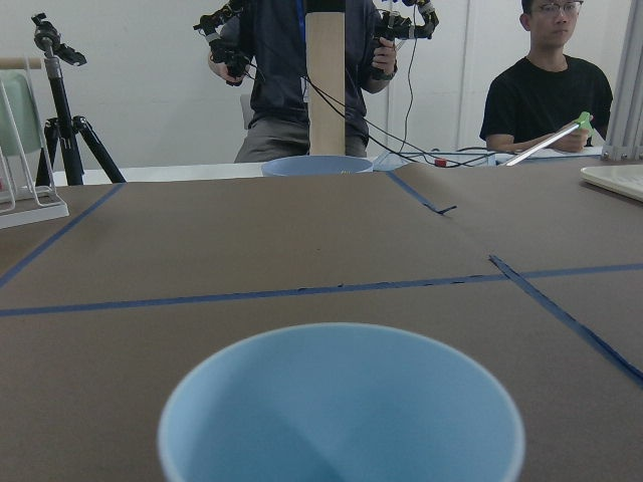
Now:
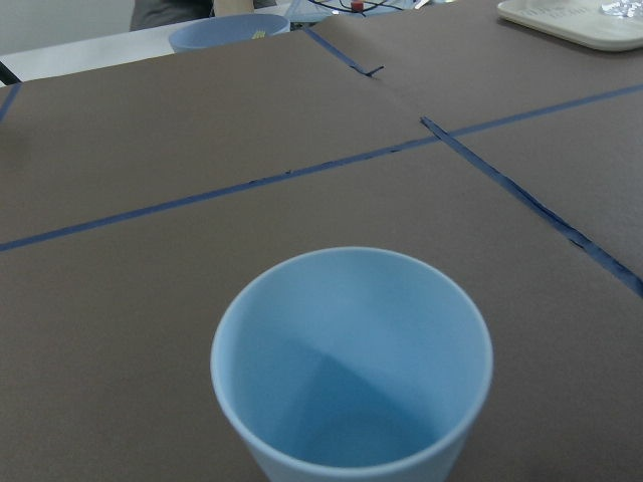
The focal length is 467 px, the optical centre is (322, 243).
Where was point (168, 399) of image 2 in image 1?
out of view
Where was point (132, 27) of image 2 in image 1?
[236, 160]
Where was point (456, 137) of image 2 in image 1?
[527, 278]
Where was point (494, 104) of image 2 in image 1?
[573, 254]
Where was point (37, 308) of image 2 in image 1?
[50, 374]
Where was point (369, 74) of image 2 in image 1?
[440, 212]
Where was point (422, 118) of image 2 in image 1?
[491, 257]
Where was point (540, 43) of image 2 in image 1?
[625, 206]
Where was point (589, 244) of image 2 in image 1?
out of view
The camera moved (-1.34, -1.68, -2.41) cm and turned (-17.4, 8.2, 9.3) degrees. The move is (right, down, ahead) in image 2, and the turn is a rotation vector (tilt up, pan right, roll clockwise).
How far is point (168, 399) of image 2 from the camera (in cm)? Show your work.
In image 1: out of view, so can't triangulate
Depth by eye ≈ 21.9 cm
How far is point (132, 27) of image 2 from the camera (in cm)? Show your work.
In image 1: (236, 160)
Lens distortion: small
Without the rotation = (236, 160) rotated by (17.4, -8.2, -9.3) degrees = (124, 17)
Shift in y = 17 - 27 = -10 px
Pixels from centre = 17 - 243 = -226 px
Depth = (focal length × move down - pixels from centre × move ahead) / shift = (467 × (-1.68) - (-226) × (-2.41)) / (-10) = (-784.56 - 544.66) / (-10) = -1329.22 / (-10) = 132.9 cm
